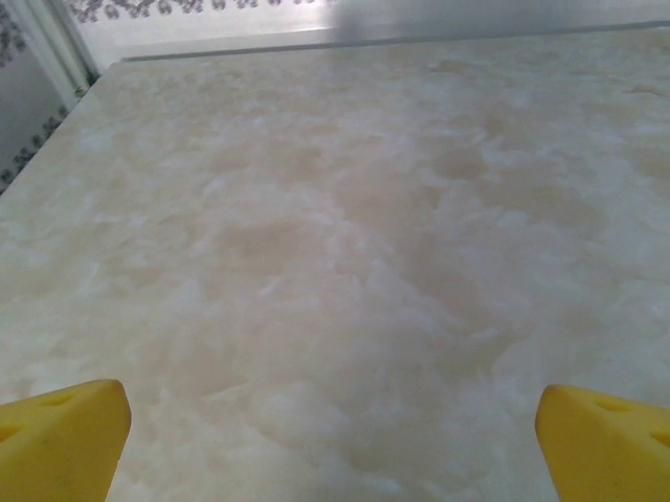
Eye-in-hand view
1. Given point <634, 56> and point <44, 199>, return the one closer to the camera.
Point <44, 199>.
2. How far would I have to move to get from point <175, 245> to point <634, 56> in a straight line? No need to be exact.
About 42 centimetres.
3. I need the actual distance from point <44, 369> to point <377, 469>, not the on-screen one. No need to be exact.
About 18 centimetres.
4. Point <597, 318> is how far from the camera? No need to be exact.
About 21 centimetres.
